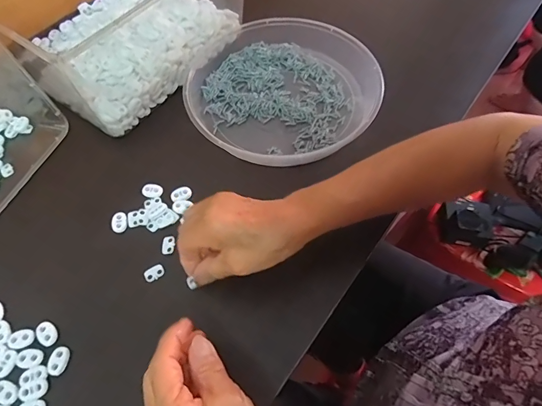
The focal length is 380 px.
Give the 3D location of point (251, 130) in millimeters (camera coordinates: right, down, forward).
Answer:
(-25, -90, 461)

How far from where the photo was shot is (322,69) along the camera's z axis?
0.504 m

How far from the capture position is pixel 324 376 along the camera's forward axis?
82.6 centimetres

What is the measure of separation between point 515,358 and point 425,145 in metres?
0.176

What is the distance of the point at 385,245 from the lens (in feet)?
1.776

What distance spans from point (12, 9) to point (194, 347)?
583mm

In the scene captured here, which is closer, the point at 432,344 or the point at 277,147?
the point at 432,344

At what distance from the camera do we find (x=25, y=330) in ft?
1.129

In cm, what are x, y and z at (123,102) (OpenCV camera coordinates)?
(-17.6, -12.1, 43.9)

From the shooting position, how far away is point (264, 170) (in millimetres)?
433

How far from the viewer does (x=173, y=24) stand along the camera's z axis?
19.39 inches

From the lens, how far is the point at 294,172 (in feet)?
1.431

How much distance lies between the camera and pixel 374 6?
30.66 inches

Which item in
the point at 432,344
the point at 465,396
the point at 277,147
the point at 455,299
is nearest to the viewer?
the point at 465,396

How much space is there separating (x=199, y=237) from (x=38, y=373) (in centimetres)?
18.5

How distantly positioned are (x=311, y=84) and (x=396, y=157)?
0.204 meters

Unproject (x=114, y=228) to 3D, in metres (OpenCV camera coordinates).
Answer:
(-0.165, 0.026, 0.394)

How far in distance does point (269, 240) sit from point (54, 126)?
13.13 inches

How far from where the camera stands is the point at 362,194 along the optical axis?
31.3cm

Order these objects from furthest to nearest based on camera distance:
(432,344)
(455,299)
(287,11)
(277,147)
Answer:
(287,11), (455,299), (277,147), (432,344)

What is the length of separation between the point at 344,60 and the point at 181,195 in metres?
0.288

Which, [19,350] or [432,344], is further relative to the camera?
[432,344]

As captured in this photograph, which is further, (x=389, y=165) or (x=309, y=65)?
(x=309, y=65)
